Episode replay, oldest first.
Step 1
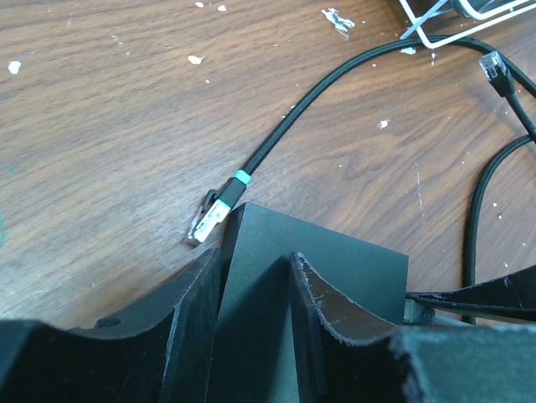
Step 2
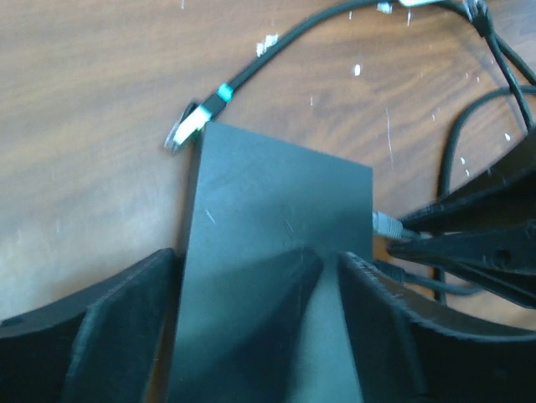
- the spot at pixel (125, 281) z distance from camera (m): 0.102
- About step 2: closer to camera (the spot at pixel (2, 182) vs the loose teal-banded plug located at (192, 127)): spot at pixel (2, 182)
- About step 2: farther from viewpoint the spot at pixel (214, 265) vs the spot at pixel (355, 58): spot at pixel (355, 58)
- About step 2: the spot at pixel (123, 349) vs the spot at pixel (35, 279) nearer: spot at pixel (123, 349)
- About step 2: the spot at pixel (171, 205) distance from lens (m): 0.159
